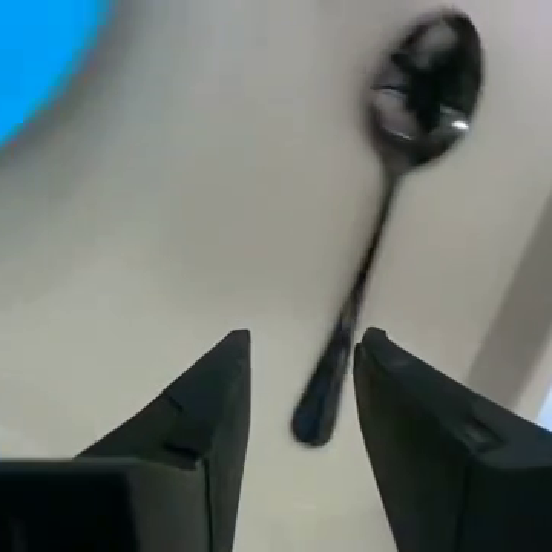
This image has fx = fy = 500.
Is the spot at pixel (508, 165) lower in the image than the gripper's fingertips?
No.
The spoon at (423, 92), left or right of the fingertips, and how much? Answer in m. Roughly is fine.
It comes to 0.04 m to the right.
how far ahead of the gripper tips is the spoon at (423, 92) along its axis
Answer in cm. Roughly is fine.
9 cm.
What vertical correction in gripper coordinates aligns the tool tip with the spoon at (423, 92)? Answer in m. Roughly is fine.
You'd move 0.05 m up.
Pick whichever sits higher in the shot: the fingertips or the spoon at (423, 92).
The spoon at (423, 92) is higher in the shot.
